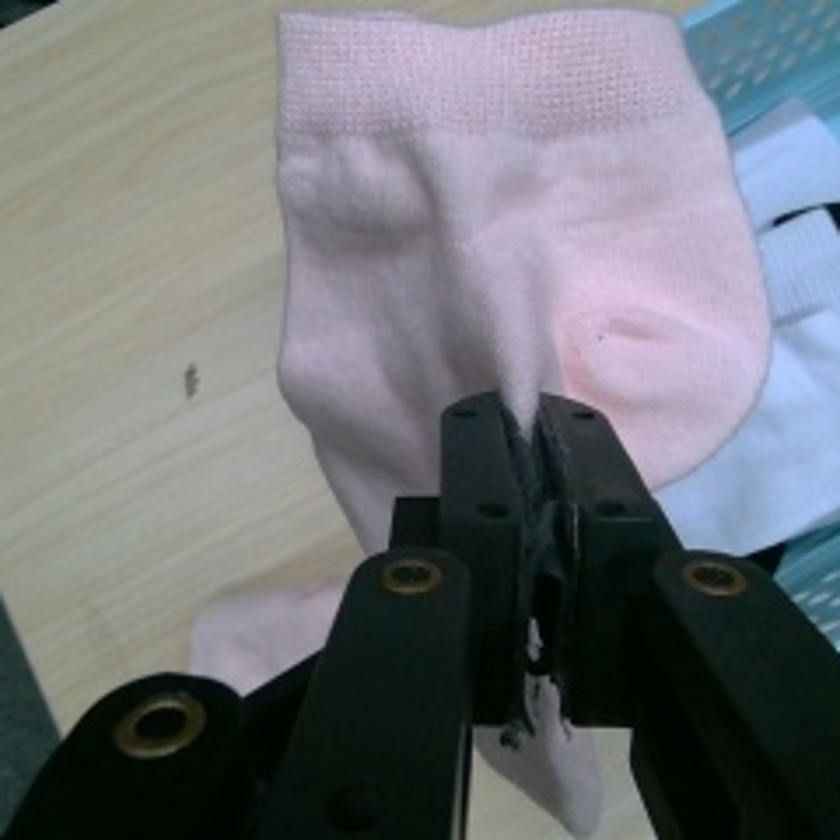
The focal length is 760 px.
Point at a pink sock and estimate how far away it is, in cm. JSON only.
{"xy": [519, 246], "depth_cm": 12.2}
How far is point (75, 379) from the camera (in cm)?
33.9
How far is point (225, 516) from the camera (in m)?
0.323
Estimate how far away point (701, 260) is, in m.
0.138
